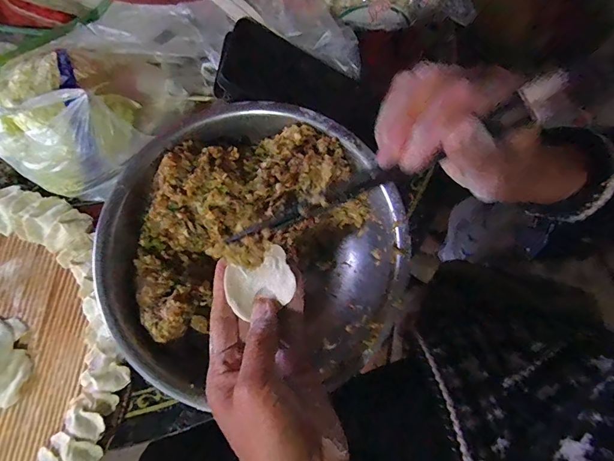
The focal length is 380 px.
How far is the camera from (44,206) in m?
0.396

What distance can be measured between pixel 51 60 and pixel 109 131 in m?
0.085

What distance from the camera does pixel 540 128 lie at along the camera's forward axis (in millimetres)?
217

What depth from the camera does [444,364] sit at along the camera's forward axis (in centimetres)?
40.6

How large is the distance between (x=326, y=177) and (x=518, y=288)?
41.9 centimetres

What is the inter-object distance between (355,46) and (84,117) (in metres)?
0.277

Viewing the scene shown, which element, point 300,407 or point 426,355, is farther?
point 426,355

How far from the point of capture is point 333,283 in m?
0.404

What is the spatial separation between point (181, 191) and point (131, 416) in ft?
0.760

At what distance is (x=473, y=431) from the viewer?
1.168 ft

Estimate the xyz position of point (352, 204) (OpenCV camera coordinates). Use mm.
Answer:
(45, -26, 380)

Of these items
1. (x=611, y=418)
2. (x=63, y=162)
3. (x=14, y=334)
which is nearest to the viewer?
(x=611, y=418)

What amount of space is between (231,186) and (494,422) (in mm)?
328

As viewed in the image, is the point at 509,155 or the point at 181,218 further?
the point at 181,218

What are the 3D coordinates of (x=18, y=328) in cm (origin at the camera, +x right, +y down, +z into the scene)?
(-29.2, 9.9, 38.8)

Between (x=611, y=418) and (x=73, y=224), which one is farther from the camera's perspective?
(x=73, y=224)

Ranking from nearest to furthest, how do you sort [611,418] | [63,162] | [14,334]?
[611,418]
[63,162]
[14,334]

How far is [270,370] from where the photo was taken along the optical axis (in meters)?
0.236

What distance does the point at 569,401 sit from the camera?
0.994 feet

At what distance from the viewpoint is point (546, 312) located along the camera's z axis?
0.571 m

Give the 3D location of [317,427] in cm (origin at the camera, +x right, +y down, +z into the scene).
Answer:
(0.6, 11.9, 23.3)

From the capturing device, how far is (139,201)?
370mm

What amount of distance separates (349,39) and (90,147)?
11.01 inches
